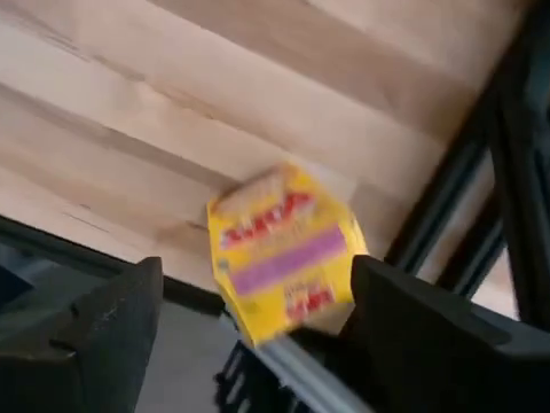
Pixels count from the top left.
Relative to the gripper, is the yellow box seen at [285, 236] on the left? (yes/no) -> no
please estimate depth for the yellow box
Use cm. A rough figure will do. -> around 19 cm
